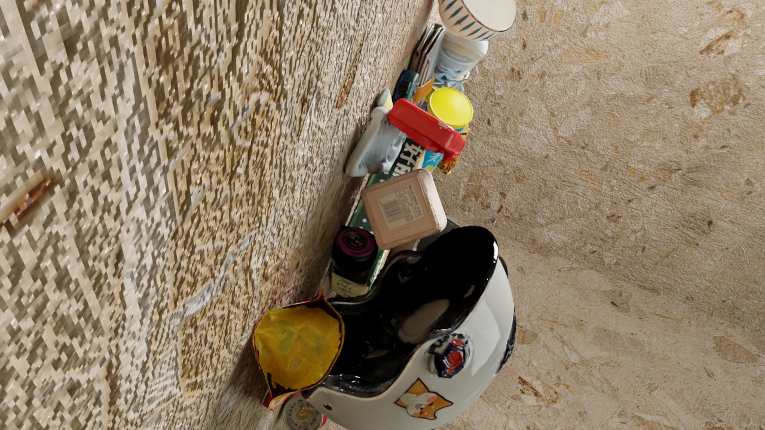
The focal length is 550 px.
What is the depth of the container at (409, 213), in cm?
68.3
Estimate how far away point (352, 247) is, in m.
0.669
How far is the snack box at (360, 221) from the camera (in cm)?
81.9
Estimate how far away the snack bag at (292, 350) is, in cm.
54.5
